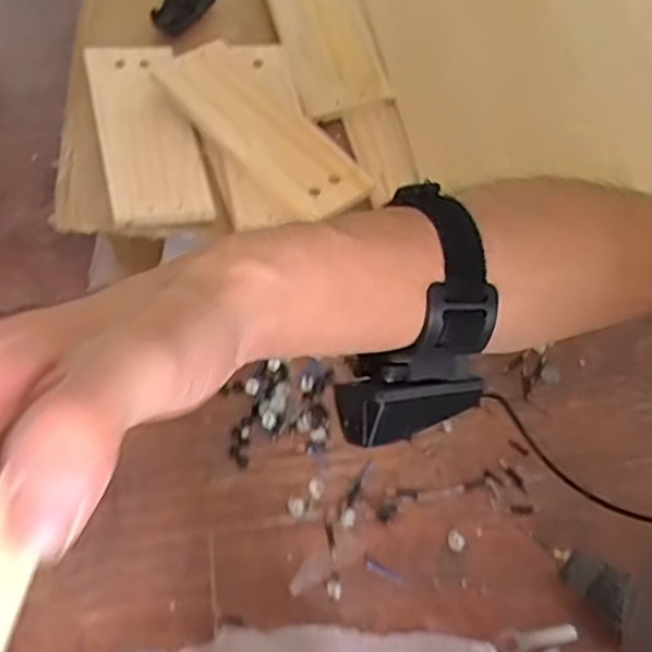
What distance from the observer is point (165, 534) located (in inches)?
27.43

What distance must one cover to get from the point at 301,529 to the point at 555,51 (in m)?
0.574

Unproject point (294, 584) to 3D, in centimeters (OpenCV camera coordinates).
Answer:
(-2.9, 24.2, 66.2)

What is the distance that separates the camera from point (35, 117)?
1.020 meters

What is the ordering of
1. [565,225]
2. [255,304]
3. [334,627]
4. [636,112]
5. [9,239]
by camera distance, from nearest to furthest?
[255,304], [565,225], [334,627], [636,112], [9,239]

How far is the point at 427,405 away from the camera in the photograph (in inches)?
12.77

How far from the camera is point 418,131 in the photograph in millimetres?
1093

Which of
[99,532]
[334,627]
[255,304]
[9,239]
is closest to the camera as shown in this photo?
[255,304]

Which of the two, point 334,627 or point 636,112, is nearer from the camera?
point 334,627

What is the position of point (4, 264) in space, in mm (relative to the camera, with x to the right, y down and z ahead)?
(-409, -78, 898)

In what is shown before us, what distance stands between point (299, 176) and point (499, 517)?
1.379ft

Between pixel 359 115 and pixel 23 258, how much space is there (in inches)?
18.04

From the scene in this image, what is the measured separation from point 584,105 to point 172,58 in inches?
19.57

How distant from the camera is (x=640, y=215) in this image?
1.074ft

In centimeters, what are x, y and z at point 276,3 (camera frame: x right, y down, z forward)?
(-6.7, -43.4, 96.2)

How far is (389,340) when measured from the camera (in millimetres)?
295

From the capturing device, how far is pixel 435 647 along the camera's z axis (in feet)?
2.016

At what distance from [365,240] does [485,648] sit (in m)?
0.475

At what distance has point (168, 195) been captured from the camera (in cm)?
79.1

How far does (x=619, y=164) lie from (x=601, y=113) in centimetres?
9.3

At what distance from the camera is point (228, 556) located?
0.676 metres

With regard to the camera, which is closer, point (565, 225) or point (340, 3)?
point (565, 225)
